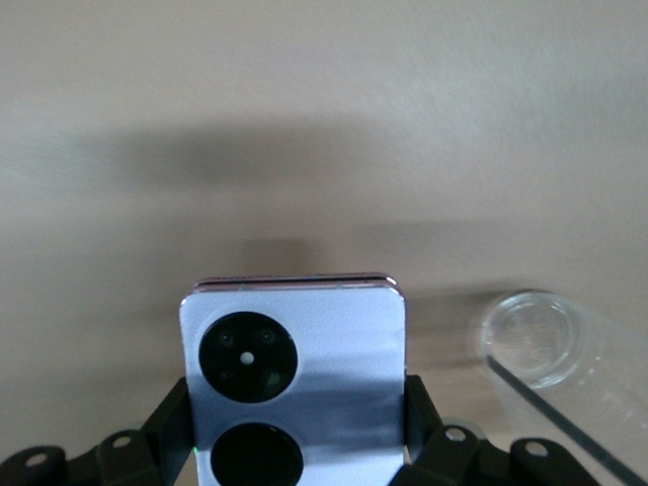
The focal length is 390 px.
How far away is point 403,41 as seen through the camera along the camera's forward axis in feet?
0.633

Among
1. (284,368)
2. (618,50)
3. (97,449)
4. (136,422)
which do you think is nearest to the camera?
(97,449)

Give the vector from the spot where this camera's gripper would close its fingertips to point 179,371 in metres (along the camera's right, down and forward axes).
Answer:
(-0.083, 0.021, 0.084)

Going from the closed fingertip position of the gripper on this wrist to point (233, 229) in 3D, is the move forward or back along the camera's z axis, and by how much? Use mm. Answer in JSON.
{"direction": "forward", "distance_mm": 58}

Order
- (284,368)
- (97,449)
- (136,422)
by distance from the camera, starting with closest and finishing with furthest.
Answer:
(97,449)
(284,368)
(136,422)

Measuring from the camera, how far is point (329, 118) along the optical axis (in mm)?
204

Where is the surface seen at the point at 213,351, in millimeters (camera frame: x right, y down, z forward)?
(-37, 35, 128)

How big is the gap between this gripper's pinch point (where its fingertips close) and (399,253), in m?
0.095

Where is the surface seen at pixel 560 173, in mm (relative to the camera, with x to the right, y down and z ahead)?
(125, -38, 207)

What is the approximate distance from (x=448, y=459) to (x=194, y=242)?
174mm

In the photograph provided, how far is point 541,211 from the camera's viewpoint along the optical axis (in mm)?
213

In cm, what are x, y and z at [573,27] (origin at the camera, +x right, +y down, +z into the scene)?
(12.0, -10.5, 18.9)

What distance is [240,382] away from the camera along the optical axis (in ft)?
0.426

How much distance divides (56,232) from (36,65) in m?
0.089

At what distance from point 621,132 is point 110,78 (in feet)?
0.874

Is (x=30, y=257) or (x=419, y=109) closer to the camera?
(x=419, y=109)

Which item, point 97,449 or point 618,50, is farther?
point 618,50

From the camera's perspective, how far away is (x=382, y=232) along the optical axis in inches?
8.63

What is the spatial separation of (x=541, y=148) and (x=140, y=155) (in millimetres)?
214

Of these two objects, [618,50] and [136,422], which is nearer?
[618,50]

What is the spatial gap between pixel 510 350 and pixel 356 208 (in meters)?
0.127

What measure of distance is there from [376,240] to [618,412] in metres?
0.192

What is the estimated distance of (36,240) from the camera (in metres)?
0.227

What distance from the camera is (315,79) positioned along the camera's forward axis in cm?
19.9

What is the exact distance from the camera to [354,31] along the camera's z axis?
0.631ft

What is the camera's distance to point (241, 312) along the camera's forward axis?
0.126 meters

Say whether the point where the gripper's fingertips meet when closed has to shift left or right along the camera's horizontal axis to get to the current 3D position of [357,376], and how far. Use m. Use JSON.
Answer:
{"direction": "right", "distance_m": 0.021}
